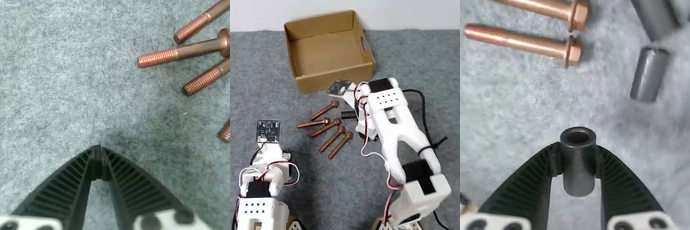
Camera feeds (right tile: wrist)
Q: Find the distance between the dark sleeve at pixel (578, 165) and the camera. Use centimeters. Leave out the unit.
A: 11.8
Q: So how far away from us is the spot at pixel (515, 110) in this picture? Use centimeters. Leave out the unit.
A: 17.1
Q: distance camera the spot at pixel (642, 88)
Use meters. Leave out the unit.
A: 0.136
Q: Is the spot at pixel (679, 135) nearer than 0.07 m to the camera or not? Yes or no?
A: no
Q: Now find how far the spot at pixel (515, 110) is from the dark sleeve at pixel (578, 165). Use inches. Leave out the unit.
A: 3.1
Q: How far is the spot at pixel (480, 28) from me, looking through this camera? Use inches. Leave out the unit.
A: 5.4
